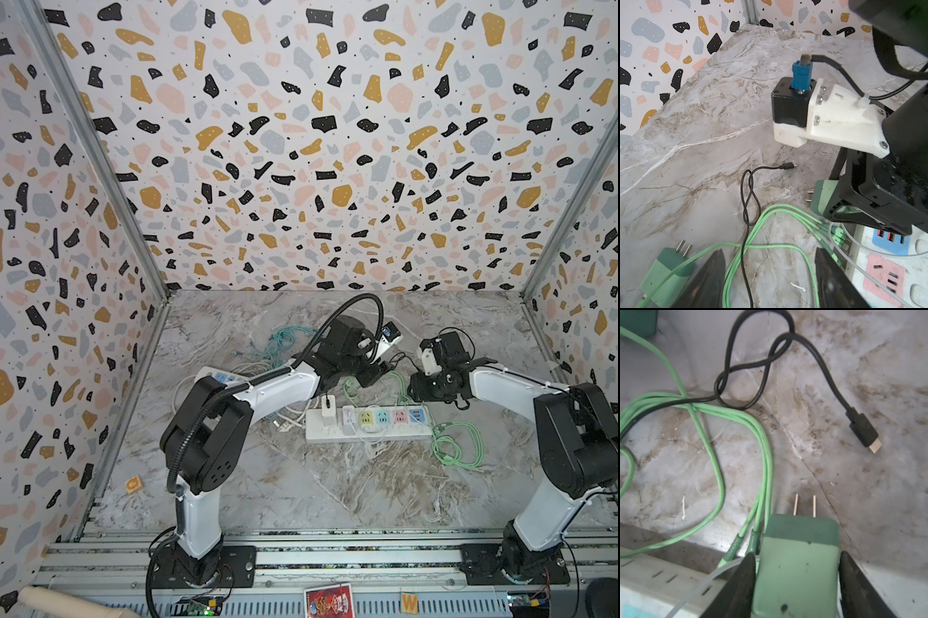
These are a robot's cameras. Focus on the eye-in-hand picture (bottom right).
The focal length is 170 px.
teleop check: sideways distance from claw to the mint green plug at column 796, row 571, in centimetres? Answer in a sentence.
For the fingers to line up with the mint green plug at column 796, row 571, the hand should shift 0.1 cm to the left.
